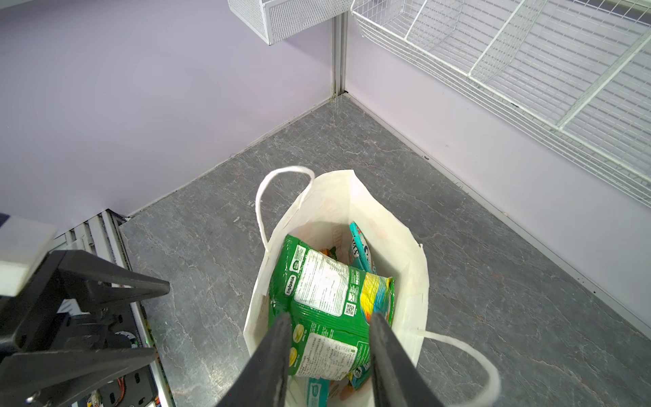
how far forward along the gripper's pointing direction is the green packet at pixel (x=329, y=295) relative to the finger tips
Round it. Say it as you would aloud.

thirteen centimetres

What distance along the pointing axis separates the jaws from the bag at pixel (x=335, y=201)? Round it. Say it as you would aloud.

twenty-one centimetres

